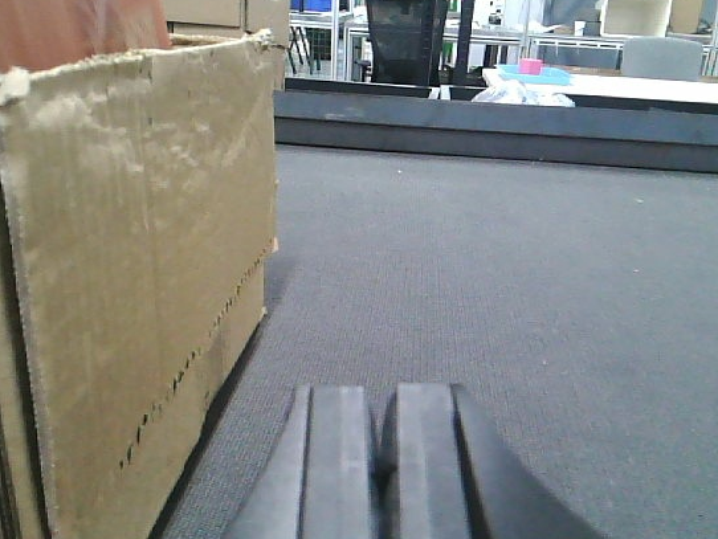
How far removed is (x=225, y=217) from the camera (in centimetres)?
33.2

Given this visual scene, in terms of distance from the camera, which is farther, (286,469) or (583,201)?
(583,201)

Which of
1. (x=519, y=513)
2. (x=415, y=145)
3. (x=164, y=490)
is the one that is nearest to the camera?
(x=519, y=513)

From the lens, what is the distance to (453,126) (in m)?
1.053

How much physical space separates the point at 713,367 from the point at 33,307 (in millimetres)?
423

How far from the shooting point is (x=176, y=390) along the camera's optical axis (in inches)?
11.04

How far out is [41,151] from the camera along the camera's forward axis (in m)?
0.170

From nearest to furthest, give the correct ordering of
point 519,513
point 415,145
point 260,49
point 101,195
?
point 519,513, point 101,195, point 260,49, point 415,145

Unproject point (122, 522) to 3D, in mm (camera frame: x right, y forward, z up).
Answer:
(-79, 226, -85)

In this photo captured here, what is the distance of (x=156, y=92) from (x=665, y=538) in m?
0.288

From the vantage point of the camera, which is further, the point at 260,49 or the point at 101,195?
the point at 260,49

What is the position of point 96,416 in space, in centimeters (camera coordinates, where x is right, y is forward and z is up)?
(-7.5, 19.2, -4.2)

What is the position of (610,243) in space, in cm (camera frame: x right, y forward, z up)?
(25.7, 66.4, 2.7)

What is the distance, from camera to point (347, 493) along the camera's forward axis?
83 mm

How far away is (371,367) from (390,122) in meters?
0.703

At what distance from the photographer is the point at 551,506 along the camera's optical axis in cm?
7.8

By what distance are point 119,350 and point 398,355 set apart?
26.6cm

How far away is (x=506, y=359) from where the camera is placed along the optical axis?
1.454 ft

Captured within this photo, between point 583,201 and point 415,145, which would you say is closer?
point 583,201

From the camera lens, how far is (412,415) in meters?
0.099

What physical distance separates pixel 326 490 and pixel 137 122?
0.166 meters

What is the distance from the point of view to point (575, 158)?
1034 millimetres

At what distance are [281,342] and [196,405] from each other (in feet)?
0.522
